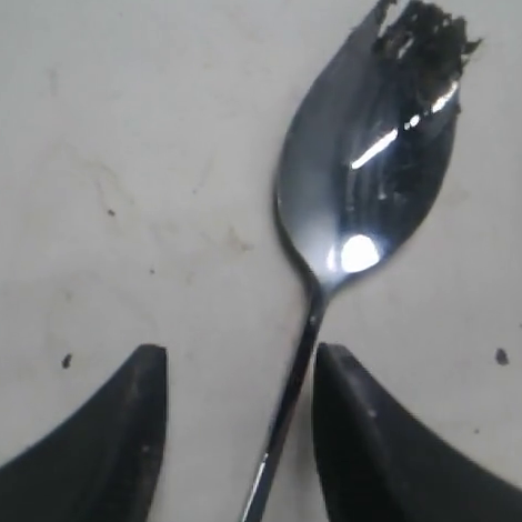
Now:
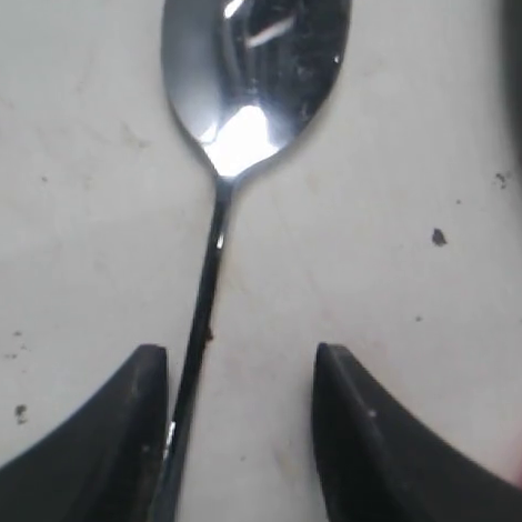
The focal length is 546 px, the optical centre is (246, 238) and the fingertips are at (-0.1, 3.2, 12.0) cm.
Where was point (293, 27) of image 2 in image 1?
[394, 157]
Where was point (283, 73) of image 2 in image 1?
[381, 198]
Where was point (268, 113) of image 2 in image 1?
[364, 232]
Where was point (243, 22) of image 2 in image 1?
[352, 150]
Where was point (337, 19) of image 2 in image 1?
[437, 157]
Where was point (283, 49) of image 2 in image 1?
[383, 175]
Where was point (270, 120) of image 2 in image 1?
[366, 239]
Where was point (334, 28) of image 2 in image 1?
[434, 165]
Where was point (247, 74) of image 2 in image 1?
[347, 193]
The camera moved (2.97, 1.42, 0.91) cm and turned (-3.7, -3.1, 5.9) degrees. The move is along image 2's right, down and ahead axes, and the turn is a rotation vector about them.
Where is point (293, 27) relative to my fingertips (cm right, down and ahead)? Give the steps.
Match in image 1: (394, 157)
Lens distortion: small
Corrected for the turn = (394, 157) rotated by (3.7, 3.1, -5.9) degrees = (417, 102)
Parallax in x = 417 - 293 = 124 px
Pixels from centre = 417 - 246 = 171 px
Depth = (focal length * move right - pixels from centre * move ahead) / parallax = (546 * 2.97 - 171 * 0.91) / 124 = (1621.62 - 155.61) / 124 = 1466.01 / 124 = 11.8 cm
Right of the camera = (x - centre x) * depth / focal length = (293 - 246) * 11.8 / 546 = 1.0 cm
Down from the camera = (y - centre y) * depth / focal length = (27 - 238) * 11.8 / 546 = -4.6 cm
Offset = (right, down, depth) - fingertips = (1.0, -4.6, 11.8) - (-0.1, 3.2, 12.0) = (1.1, -7.8, -0.2) cm
Between the fingers? no
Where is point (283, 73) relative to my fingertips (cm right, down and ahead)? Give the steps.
Match in image 1: (381, 198)
Lens distortion: small
Corrected for the turn = (381, 198) rotated by (3.7, 3.1, -5.9) degrees = (407, 146)
Parallax in x = 407 - 283 = 124 px
Pixels from centre = 407 - 246 = 161 px
Depth = (focal length * move right - pixels from centre * move ahead) / parallax = (546 * 2.97 - 161 * 0.91) / 124 = (1621.62 - 146.51) / 124 = 1475.11 / 124 = 11.9 cm
Right of the camera = (x - centre x) * depth / focal length = (283 - 246) * 11.9 / 546 = 0.8 cm
Down from the camera = (y - centre y) * depth / focal length = (73 - 238) * 11.9 / 546 = -3.6 cm
Offset = (right, down, depth) - fingertips = (0.8, -3.6, 11.9) - (-0.1, 3.2, 12.0) = (0.9, -6.8, -0.1) cm
Between the fingers? no
